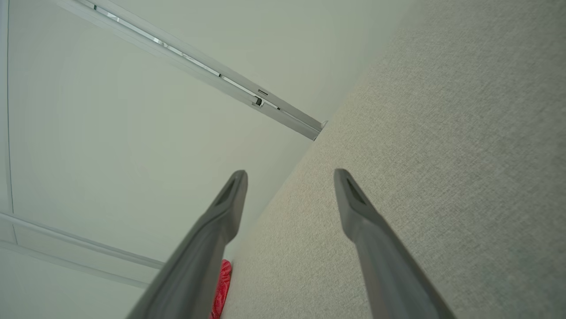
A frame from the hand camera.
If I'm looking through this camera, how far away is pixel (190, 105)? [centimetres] 74.8 cm.
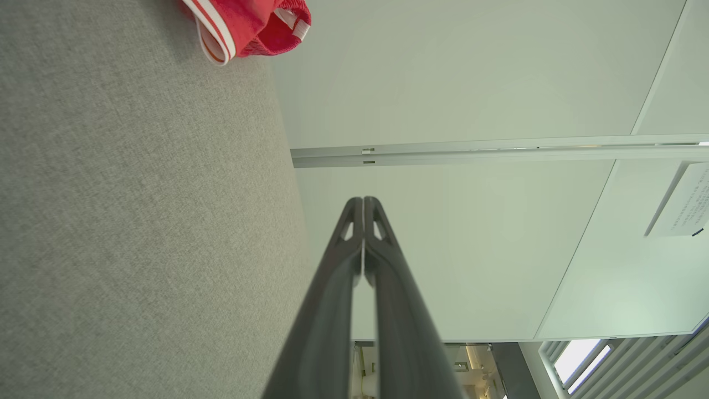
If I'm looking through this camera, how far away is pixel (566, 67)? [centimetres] 63.0 cm.
